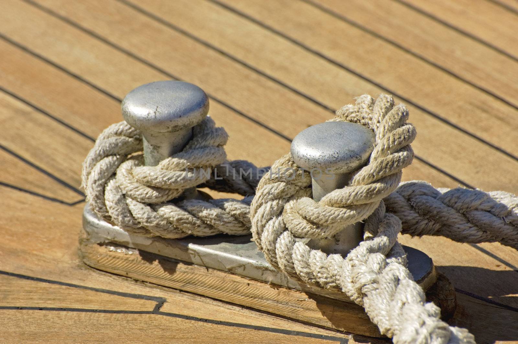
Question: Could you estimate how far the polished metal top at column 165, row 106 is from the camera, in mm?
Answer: I'd say 906 millimetres.

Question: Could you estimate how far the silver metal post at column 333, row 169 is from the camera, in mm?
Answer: I'd say 829 millimetres.

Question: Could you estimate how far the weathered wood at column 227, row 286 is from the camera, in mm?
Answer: I'd say 937 millimetres.

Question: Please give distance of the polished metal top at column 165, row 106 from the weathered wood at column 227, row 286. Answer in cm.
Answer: About 18.9 centimetres, straight-line.

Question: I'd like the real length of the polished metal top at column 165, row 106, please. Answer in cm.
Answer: Looks like 8.3 centimetres.

